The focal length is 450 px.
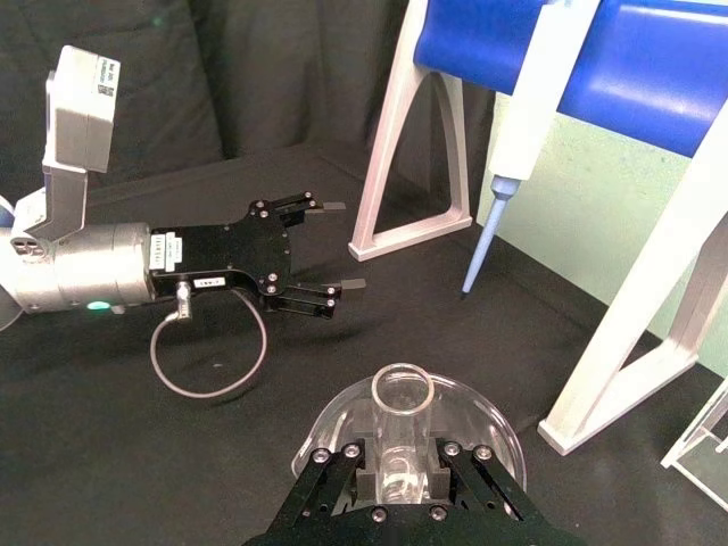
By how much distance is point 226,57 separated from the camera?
65.3cm

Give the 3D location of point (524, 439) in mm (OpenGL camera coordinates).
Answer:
(121, -124, -333)

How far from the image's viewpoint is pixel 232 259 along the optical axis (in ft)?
1.05

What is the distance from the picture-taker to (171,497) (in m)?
0.30

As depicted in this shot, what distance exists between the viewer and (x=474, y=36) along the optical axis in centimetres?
34.9

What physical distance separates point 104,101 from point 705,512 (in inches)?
16.53

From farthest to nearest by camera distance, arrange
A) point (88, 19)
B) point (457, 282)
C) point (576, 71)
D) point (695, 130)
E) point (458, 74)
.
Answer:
point (88, 19), point (457, 282), point (458, 74), point (576, 71), point (695, 130)

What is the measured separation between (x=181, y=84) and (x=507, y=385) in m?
0.58

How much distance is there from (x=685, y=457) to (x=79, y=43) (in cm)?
74.7

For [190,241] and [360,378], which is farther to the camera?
[360,378]

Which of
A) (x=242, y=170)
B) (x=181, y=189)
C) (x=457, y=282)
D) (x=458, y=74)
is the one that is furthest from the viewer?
(x=242, y=170)

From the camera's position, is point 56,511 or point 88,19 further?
point 88,19

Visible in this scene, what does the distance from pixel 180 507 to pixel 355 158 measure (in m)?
0.57

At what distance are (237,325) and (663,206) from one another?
62.2 cm

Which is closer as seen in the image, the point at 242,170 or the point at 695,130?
the point at 695,130

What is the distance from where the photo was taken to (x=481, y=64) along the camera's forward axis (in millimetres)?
346

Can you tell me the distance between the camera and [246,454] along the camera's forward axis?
321 millimetres

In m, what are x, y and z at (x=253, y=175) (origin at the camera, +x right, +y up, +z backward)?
(-0.168, 0.150, -0.682)

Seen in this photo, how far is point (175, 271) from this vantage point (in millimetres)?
305

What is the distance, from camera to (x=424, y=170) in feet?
2.94

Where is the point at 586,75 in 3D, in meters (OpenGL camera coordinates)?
(0.139, 0.123, -0.276)

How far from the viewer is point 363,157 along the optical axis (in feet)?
2.41

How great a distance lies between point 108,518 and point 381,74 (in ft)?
2.33
